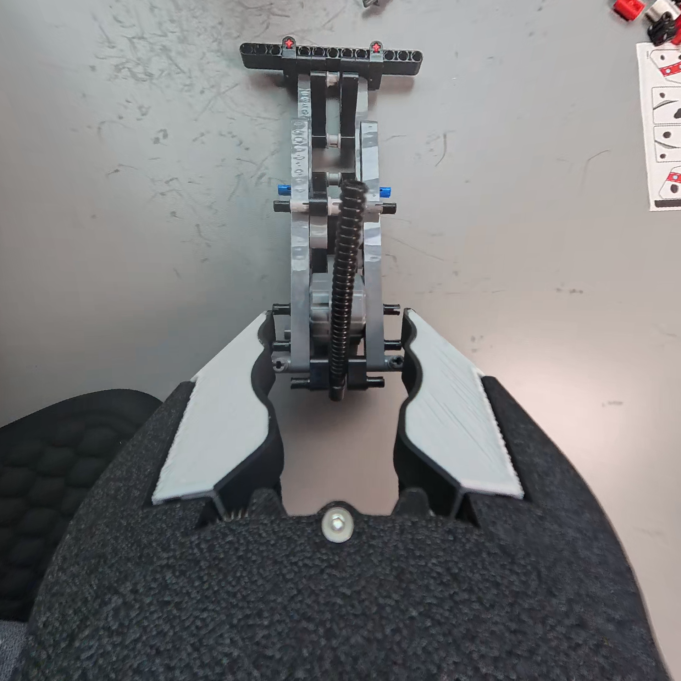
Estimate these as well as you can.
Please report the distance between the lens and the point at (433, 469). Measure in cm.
I'd say 6.5cm.

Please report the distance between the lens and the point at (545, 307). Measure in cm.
I'd say 17.8cm.

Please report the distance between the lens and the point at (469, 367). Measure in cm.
I'd say 9.6cm.

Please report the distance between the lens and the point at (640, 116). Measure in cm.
I'd say 18.1cm.

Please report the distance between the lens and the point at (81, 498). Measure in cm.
I'd say 14.7cm.

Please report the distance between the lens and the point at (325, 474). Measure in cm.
I'd say 17.2cm.

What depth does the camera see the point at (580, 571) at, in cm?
I'd say 4.9cm.

